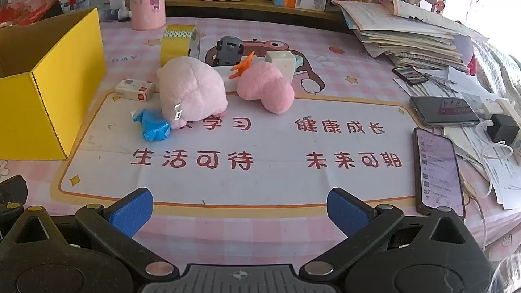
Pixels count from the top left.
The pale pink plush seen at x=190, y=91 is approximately 0.08 m in width.
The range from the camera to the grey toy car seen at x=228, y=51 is 0.41 m.
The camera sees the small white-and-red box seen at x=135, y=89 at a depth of 0.37 m.
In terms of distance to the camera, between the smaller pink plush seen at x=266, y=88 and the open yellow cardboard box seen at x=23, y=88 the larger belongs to the smaller pink plush.
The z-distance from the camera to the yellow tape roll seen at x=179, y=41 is 0.37 m.
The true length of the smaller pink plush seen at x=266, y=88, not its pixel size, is 0.08 m.
